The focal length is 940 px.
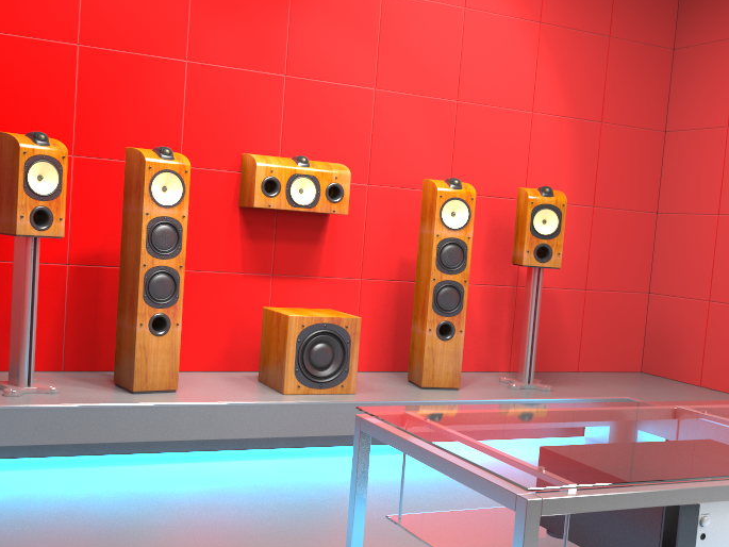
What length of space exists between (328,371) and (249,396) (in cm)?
40

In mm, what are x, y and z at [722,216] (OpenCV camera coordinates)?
(2043, -324, 5394)

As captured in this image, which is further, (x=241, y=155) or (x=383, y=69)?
(x=383, y=69)

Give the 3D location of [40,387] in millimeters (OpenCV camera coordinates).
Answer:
(-1325, 469, 3861)

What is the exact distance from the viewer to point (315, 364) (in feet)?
14.1

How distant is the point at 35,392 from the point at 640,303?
3.67 metres

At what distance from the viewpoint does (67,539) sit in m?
2.89

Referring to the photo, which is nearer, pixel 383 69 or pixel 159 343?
pixel 159 343

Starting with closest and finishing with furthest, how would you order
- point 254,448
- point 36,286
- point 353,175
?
point 36,286, point 254,448, point 353,175

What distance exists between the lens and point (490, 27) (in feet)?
17.2

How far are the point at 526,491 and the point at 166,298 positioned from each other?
2975mm

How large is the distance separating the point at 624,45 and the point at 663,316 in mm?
1649

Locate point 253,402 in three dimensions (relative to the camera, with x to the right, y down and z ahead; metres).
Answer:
(-0.47, 0.55, 3.97)

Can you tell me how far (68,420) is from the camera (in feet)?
12.0

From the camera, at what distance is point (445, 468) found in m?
1.45

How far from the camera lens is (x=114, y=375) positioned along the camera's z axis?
4.16 meters

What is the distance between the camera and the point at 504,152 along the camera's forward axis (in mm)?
5352

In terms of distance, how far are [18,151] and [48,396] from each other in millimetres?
979

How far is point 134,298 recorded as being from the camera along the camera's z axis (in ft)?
13.1

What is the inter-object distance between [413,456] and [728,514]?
509 mm

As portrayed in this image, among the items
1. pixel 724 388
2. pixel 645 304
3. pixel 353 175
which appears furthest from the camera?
pixel 645 304

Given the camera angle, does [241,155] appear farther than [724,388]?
No

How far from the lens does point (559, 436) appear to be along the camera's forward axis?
161 centimetres
